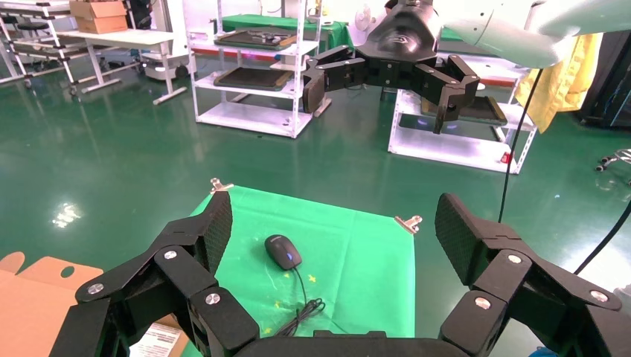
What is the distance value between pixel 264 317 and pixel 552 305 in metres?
0.60

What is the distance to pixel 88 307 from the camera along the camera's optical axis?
0.09m

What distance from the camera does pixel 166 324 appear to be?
58.6cm

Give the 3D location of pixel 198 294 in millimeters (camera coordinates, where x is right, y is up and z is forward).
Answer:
(-32, -31, 88)

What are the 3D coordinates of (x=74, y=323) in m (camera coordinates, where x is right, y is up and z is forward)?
(-0.060, -0.035, 0.080)

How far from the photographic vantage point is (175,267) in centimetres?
9.9

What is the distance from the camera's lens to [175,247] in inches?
4.28

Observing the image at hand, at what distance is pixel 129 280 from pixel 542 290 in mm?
125

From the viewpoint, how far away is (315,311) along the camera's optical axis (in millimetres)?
648

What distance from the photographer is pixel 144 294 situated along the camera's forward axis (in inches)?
3.84

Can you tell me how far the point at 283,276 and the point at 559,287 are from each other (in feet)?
2.16

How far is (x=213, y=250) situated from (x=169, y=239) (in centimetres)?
1.9

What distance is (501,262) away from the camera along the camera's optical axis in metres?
0.10

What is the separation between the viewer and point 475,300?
8.5cm

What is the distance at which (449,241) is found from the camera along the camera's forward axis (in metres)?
0.14

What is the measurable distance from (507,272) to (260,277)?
66.1cm

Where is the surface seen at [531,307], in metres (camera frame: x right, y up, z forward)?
(0.066, -0.039, 0.099)
